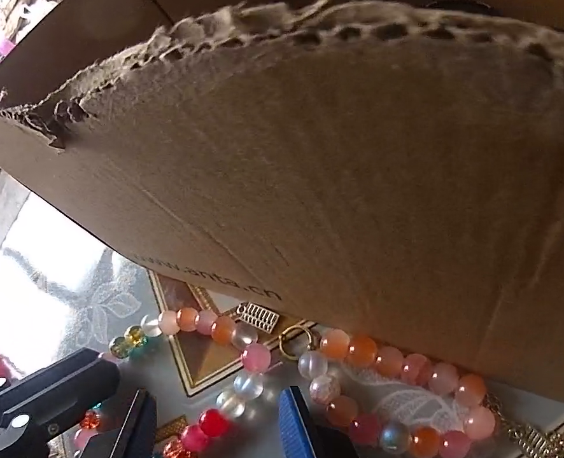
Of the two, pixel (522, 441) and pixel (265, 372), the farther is pixel (265, 372).
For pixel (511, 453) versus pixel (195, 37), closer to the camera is pixel (195, 37).
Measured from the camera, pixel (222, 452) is 158 mm away.
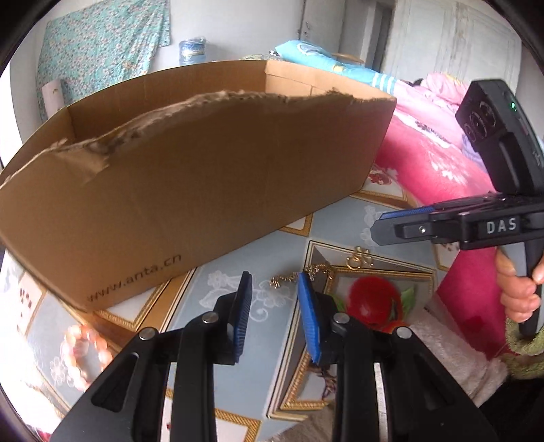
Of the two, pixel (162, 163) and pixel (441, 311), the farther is pixel (441, 311).
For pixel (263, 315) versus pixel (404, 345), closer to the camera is pixel (404, 345).
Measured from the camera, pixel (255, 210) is 138 mm away.
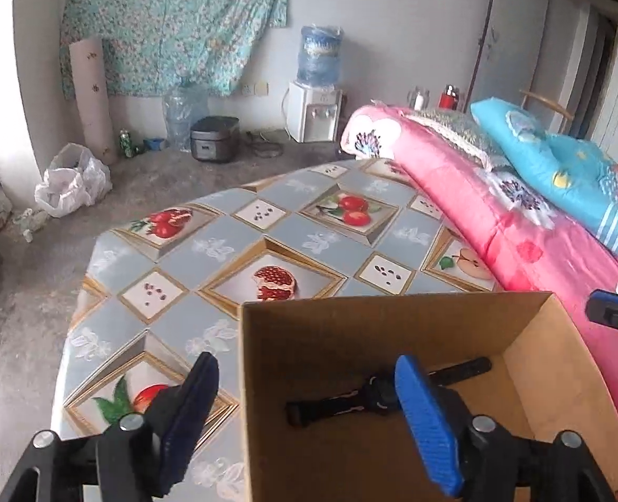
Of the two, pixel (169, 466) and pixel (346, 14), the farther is pixel (346, 14).
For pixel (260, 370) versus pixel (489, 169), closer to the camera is pixel (260, 370).
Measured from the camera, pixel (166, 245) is 421 mm away.
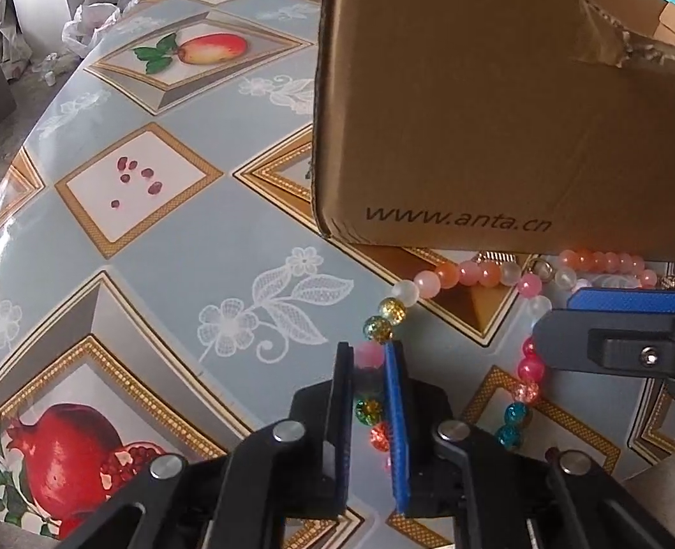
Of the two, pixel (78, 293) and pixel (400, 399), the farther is pixel (78, 293).
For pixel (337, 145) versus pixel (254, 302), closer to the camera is pixel (337, 145).
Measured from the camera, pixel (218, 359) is 129 mm away.
